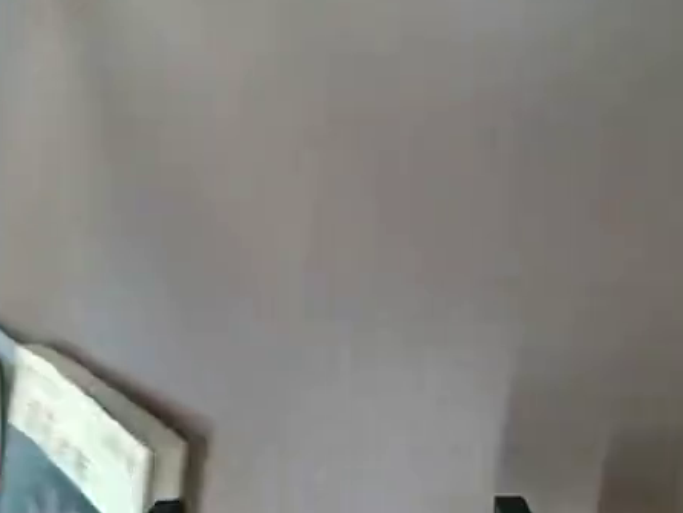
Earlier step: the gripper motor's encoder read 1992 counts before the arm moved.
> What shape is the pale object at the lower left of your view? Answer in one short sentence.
It is boxy, with straight edges and a corner pointing to the lower right.
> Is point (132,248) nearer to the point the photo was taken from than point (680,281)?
no
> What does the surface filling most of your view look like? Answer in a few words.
Plain, smooth and greyish-beige
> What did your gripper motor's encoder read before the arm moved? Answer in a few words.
1992 counts
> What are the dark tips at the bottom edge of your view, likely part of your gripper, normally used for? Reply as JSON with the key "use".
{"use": "gripping and holding objects"}
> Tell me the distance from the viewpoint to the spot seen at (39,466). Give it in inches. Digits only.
13.3
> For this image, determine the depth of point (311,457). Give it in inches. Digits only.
8.7
